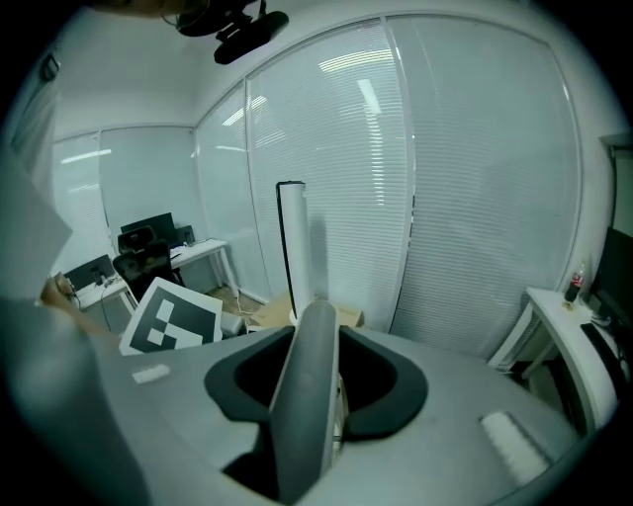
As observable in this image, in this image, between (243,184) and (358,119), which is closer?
(358,119)

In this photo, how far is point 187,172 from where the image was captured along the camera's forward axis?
56.38 inches

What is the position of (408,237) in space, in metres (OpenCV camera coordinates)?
(0.496, -0.085, 0.732)

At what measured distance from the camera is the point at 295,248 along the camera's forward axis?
75.7cm

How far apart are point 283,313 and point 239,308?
904 millimetres

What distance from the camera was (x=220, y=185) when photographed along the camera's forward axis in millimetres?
1364

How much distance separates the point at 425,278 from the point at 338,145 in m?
0.917

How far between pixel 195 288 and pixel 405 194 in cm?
253.5

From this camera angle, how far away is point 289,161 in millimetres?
919

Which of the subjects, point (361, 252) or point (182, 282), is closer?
point (361, 252)

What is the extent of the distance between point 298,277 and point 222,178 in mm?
1371

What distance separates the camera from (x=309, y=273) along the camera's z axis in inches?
33.06

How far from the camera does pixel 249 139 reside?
3.268 feet

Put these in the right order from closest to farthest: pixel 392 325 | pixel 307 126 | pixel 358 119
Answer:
pixel 358 119 → pixel 307 126 → pixel 392 325

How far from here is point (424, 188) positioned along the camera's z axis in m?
0.618

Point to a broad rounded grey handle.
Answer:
[309, 346]

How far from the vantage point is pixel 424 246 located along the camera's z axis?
2.328 ft

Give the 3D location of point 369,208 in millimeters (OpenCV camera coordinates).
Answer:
(295, -256, 796)
